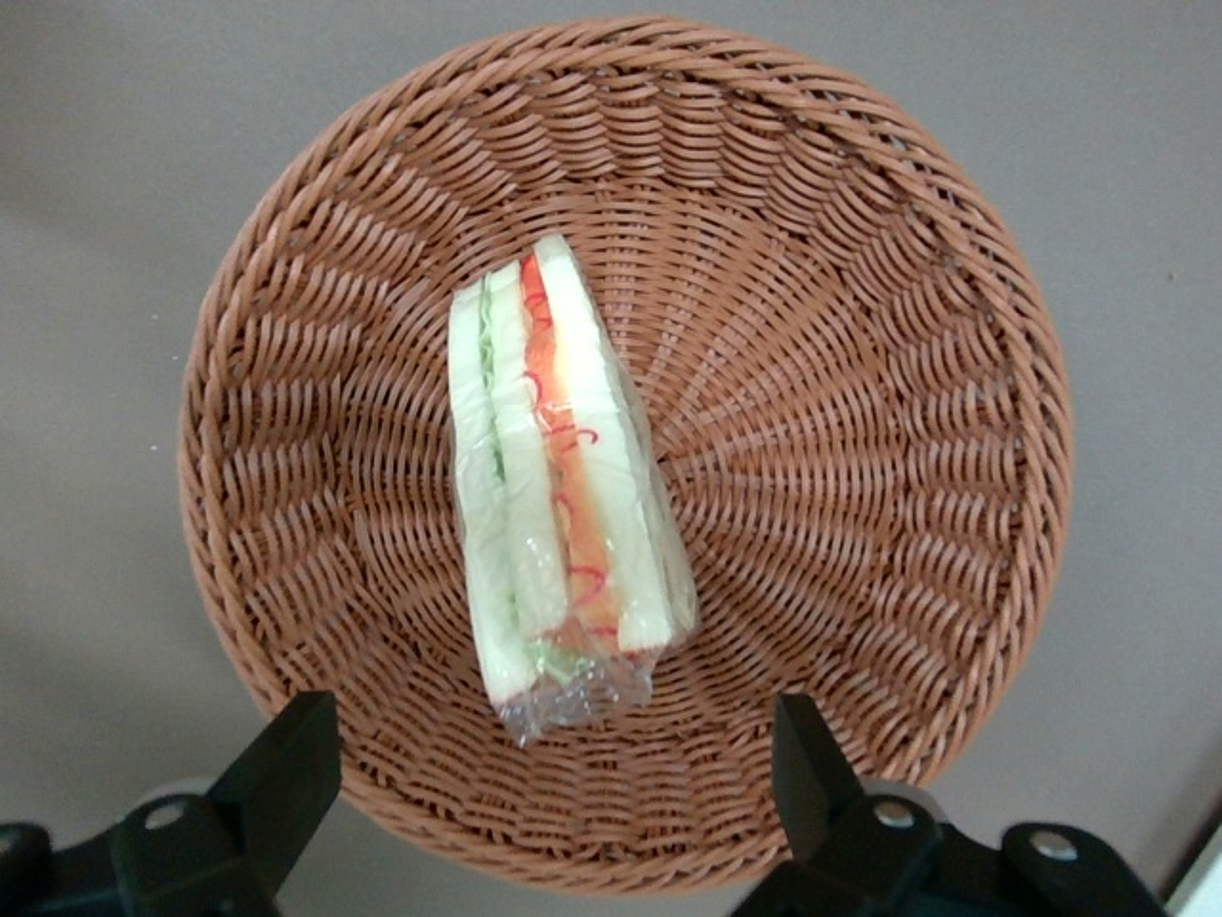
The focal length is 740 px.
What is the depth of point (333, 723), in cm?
14.8
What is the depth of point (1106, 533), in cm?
29.5
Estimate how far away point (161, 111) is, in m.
0.279
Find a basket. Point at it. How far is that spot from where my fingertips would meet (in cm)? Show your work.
Where the fingertips would meet: at (561, 706), depth ≈ 16.3 cm
Basket: at (860, 383), depth ≈ 27.3 cm
Forward = object depth − fingertip depth = 27.3 − 16.3 = 11.0 cm
Right of the fingertips ≈ 10.2 cm
Down from the fingertips ≈ -8.4 cm
Straight-line distance = √(forward² + right² + down²) = √(11.0² + 10.2² + (-8.4)²) = 17.2 cm
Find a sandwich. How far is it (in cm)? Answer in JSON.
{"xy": [560, 488], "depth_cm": 19.2}
